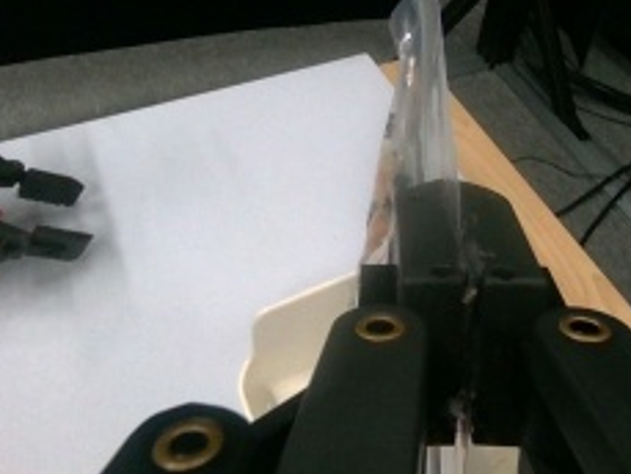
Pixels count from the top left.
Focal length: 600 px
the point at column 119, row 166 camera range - 52.1 cm
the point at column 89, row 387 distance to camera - 40.9 cm
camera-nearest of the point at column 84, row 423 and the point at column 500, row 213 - the point at column 500, row 213
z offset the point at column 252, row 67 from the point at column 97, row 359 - 104.0 cm
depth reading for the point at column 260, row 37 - 152.9 cm
